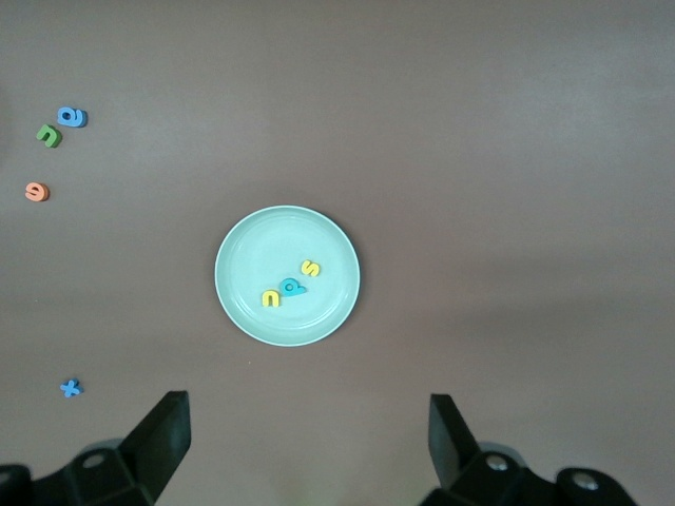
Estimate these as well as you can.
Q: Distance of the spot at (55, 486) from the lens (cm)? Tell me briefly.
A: The depth of the spot at (55, 486) is 10.2 centimetres.
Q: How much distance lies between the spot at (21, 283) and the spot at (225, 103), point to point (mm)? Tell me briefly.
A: Going straight from the spot at (21, 283) to the spot at (225, 103) covers 402 millimetres.
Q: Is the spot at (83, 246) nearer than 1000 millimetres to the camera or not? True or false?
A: True.
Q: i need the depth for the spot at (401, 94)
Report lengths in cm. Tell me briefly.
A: Measured from the camera, the spot at (401, 94) is 53.7 centimetres away.
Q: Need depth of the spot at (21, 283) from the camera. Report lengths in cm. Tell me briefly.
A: In camera coordinates, the spot at (21, 283) has a depth of 59.5 centimetres.
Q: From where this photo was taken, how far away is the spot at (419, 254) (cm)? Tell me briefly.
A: Along the camera's viewing axis, the spot at (419, 254) is 57.6 centimetres out.
